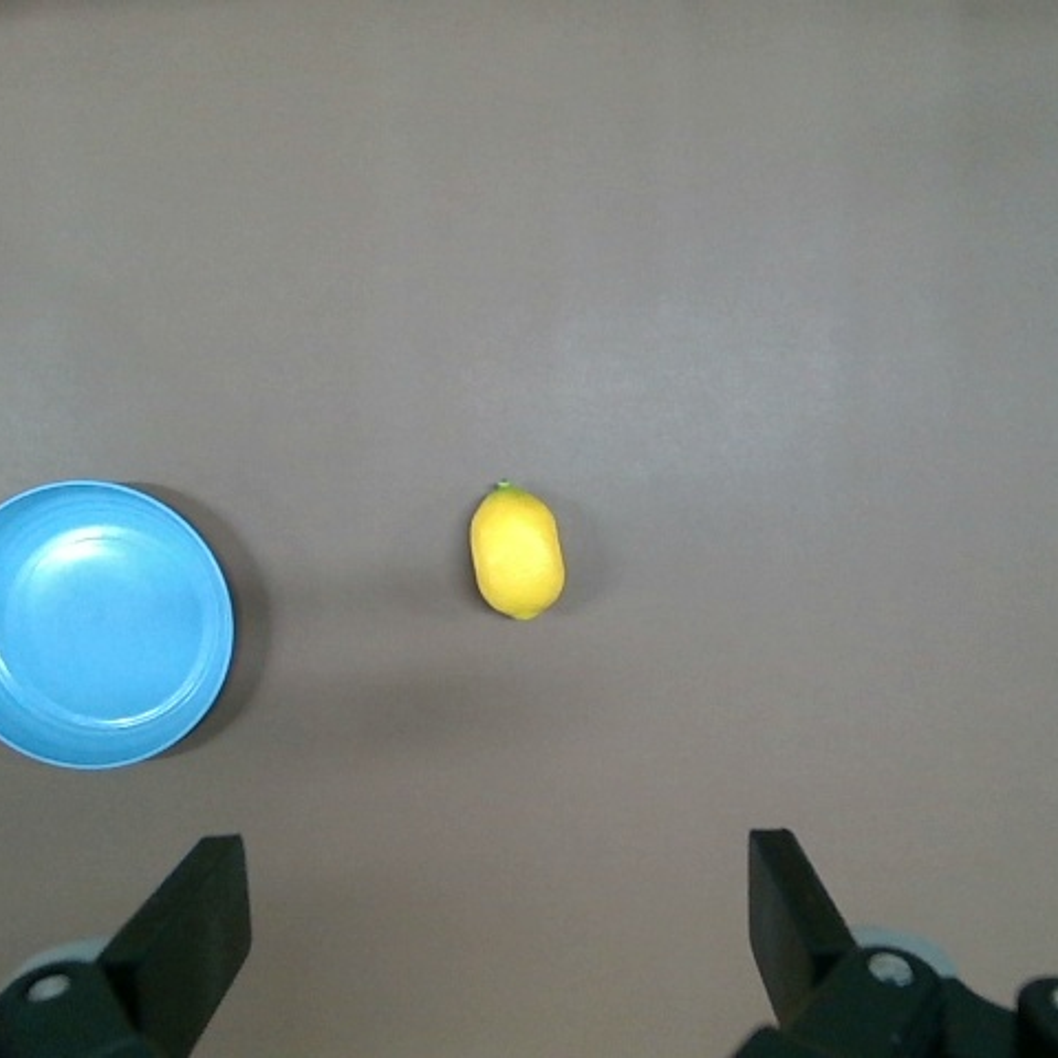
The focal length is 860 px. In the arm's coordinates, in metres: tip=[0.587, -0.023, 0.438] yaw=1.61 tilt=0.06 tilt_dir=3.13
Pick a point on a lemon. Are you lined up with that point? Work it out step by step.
Lemon: pixel (519, 563)
Spot straight below the gripper: (532, 594)
Gap right in the picture ≈ -0.008 m
Gap up in the picture ≈ 0.020 m
Picture right, in the arm's axes = (cos(yaw), sin(yaw)) = (cos(1.61), sin(1.61)) = (-0.039, 0.999)
Picture up, in the arm's axes = (-sin(yaw), cos(yaw)) = (-0.999, -0.039)
Move = gap right × picture right + gap up × picture up = -0.008 × (-0.039, 0.999) + 0.020 × (-0.999, -0.039) = (-0.020, -0.009) m
New position = tip + move = (0.587, -0.023) + (-0.020, -0.009) = (0.567, -0.032) m
Length of the move = √((-0.020)² + (-0.009)²) = 0.022 m
Lined up (within 0.02 m)? 0.022 ≥ 0.02, so no
